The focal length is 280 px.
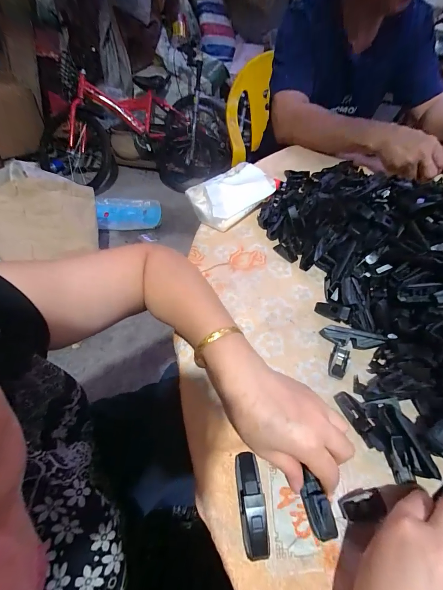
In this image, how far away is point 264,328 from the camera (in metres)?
0.354

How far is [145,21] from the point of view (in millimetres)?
1426

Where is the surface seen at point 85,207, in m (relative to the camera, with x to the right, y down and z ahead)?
(-0.550, -0.354, 1.126)

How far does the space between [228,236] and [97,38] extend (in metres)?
1.568

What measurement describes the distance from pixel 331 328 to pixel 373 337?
5.0 cm

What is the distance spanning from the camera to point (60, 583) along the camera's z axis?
0.758 ft

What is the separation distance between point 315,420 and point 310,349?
0.126 m

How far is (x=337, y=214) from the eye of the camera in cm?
42.5

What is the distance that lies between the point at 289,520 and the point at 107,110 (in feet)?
6.045

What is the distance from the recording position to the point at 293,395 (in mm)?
240

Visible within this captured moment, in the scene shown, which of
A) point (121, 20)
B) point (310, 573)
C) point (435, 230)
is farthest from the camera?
point (121, 20)

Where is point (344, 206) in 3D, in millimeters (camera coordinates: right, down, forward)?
(188, -135, 424)

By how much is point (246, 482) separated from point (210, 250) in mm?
302

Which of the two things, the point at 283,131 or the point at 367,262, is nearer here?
the point at 367,262

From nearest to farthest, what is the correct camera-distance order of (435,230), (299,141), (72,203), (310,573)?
(310,573)
(435,230)
(299,141)
(72,203)

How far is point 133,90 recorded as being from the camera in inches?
59.45

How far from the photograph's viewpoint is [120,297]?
285 millimetres

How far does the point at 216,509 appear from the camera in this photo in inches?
9.81

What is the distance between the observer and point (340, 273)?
0.384 m

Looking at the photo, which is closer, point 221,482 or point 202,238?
point 221,482

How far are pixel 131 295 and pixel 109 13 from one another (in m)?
1.642

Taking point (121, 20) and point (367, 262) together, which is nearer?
point (367, 262)

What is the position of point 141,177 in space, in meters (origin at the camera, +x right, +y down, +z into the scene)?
(-0.489, -0.720, 1.707)
